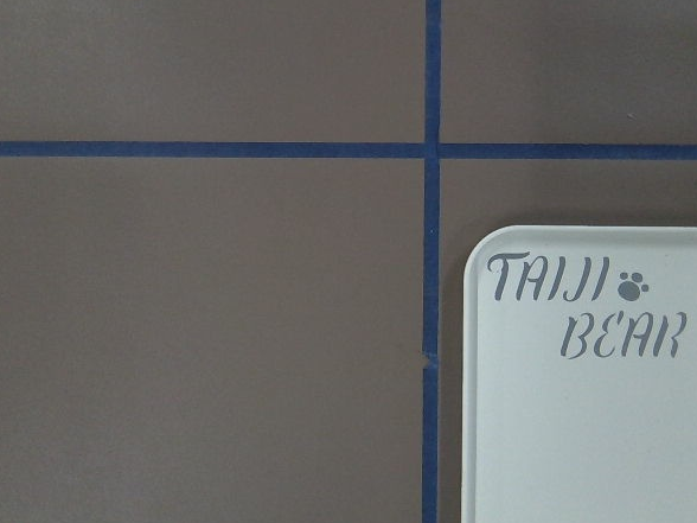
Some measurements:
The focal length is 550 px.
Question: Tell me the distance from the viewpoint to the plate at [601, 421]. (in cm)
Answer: 35.7 centimeters

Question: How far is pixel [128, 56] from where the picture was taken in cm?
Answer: 35.8 centimeters

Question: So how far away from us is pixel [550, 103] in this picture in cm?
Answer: 35.3 centimeters

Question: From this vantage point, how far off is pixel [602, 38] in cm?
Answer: 35.2 centimeters

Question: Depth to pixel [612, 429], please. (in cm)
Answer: 35.7 centimeters

